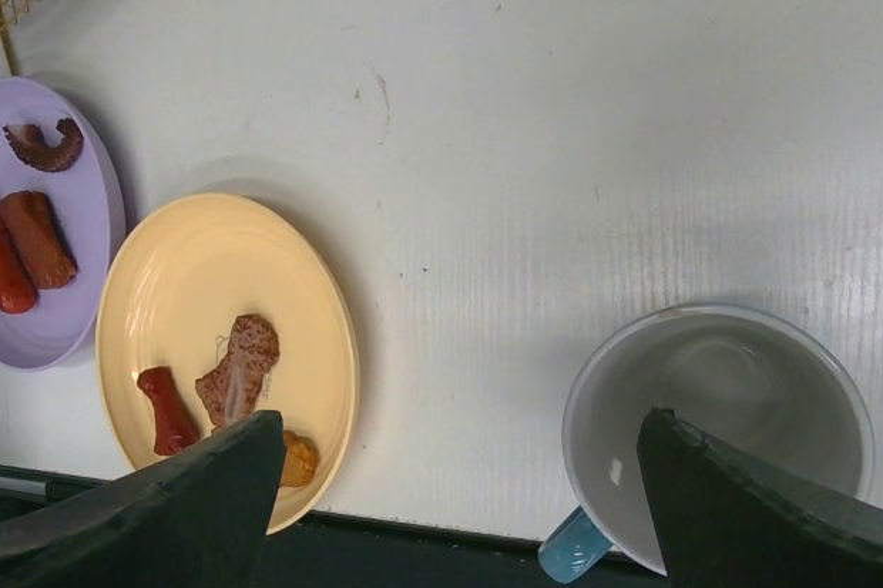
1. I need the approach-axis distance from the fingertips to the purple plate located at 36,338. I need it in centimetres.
About 21.0 cm.
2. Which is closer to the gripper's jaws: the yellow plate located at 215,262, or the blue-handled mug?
Should be the blue-handled mug.
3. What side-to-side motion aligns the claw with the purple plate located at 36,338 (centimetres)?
Roughly 31.7 cm left.
